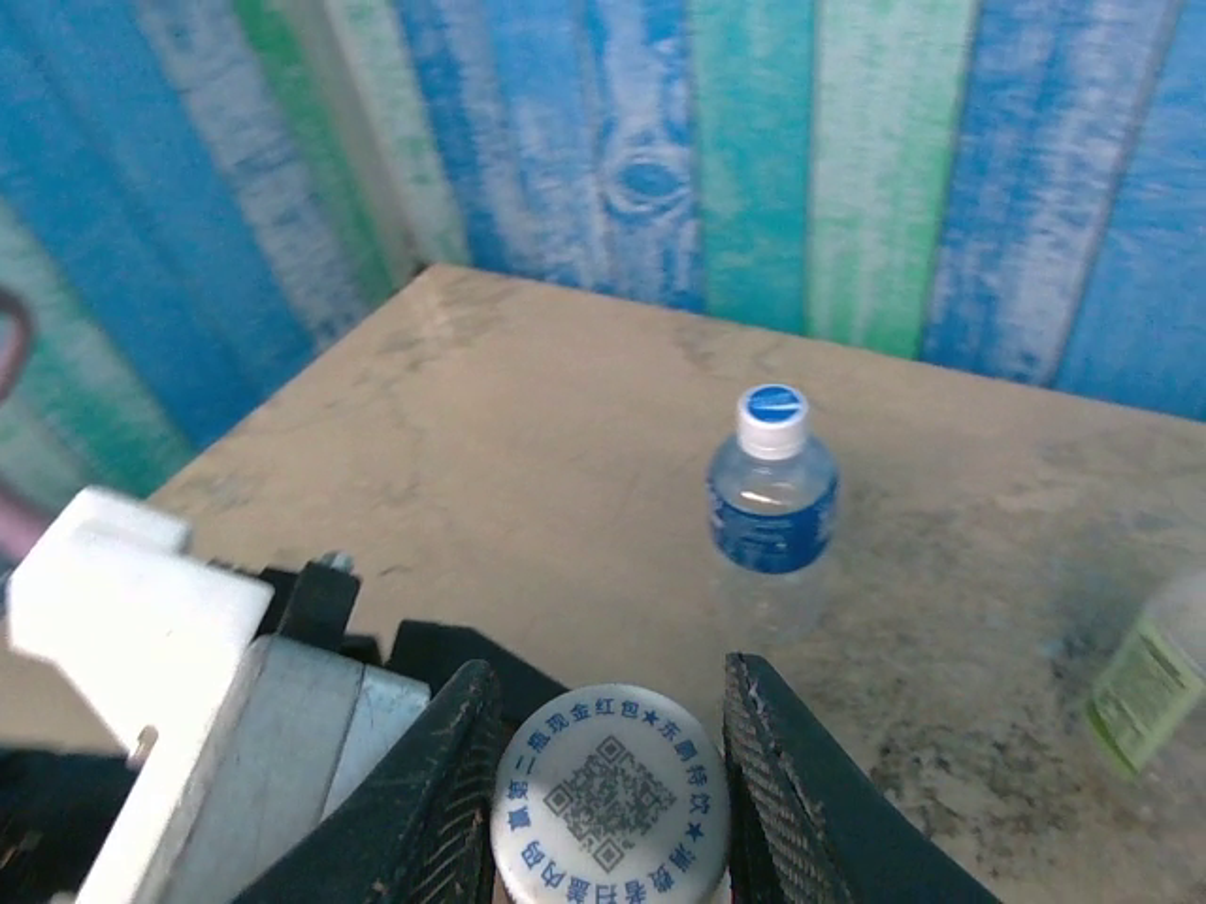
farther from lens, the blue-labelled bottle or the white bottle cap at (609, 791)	the blue-labelled bottle
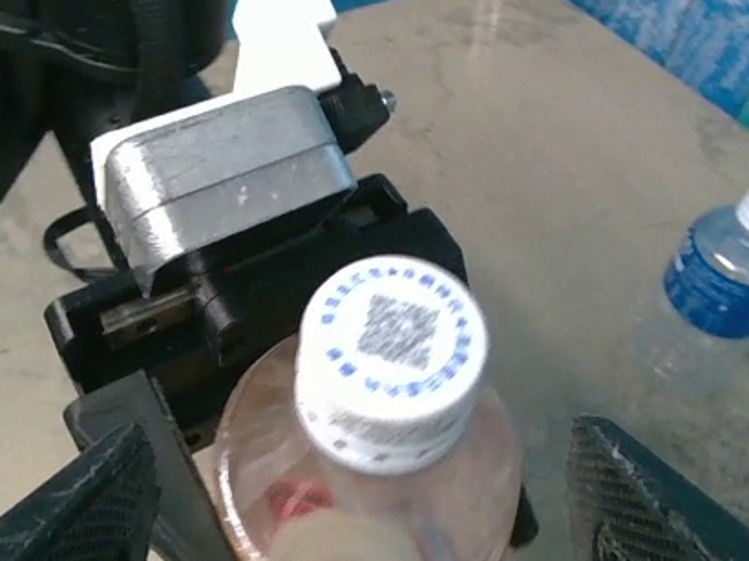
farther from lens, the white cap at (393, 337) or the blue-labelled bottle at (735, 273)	the blue-labelled bottle
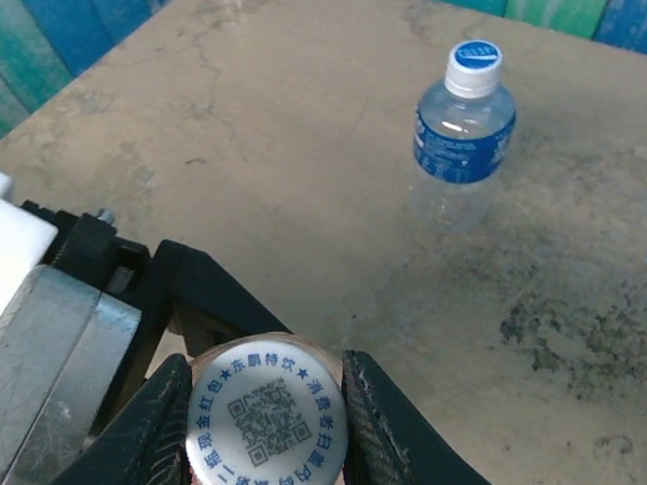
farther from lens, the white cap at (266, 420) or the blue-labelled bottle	the blue-labelled bottle
